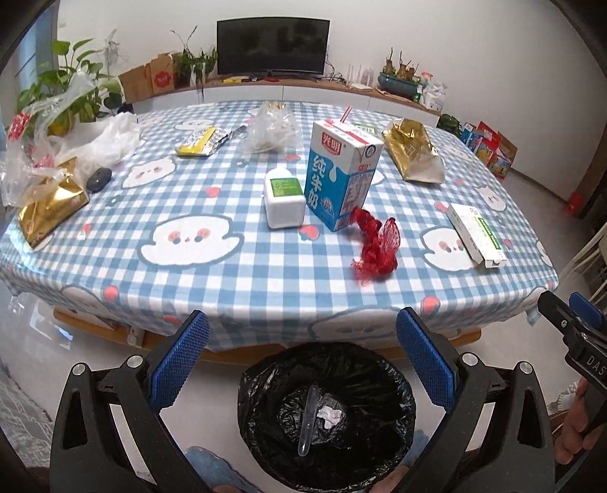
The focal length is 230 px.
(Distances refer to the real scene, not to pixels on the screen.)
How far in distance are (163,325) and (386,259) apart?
9.78 inches

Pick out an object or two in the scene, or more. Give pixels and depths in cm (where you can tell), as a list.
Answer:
- checked tablecloth (228,288): 20.9 cm
- clear plastic spoon (308,425)

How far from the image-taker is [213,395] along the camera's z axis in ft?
1.640

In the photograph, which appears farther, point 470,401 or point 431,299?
point 431,299

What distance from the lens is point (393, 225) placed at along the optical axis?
9.78 inches

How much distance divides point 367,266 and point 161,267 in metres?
0.211

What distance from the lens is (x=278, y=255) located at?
23.8 centimetres

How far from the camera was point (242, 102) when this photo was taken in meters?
0.551

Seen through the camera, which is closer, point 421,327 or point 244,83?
point 421,327

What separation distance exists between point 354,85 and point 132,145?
144.8cm

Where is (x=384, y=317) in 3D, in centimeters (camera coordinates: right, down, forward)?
(8.2, 6.7, 21.1)

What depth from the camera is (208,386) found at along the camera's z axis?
1.685 feet

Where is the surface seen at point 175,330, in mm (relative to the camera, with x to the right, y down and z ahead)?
(-142, 92, 224)

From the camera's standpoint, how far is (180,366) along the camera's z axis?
76 mm

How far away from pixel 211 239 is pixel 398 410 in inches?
15.91

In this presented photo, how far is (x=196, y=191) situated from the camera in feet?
0.957

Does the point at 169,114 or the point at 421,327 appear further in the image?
the point at 169,114

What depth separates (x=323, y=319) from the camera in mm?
207
